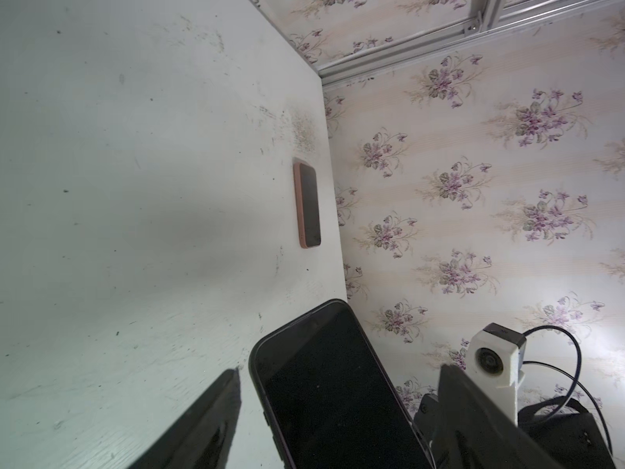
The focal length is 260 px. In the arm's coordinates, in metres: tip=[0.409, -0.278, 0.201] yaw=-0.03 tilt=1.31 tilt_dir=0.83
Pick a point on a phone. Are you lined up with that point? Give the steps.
Phone: pixel (335, 414)
Where the gripper would land if lowered vertically: (43, 366)
Error right in the image ≈ 0.063 m
Error up in the image ≈ -0.024 m
Image right, in the arm's axes = (cos(yaw), sin(yaw)) = (cos(-0.03), sin(-0.03)) = (1.000, -0.030)
Image up, in the arm's axes = (-sin(yaw), cos(yaw)) = (0.030, 1.000)
Move = error right × image right + error up × image up = 0.063 × (1.000, -0.030) + (-0.024) × (0.030, 1.000) = (0.062, -0.026) m
New position = tip + move = (0.409, -0.278) + (0.062, -0.026) = (0.471, -0.304) m
Distance to move = √(0.062² + (-0.026)²) = 0.067 m
Lined up (within 0.02 m)? 0.067 ≥ 0.02, so no
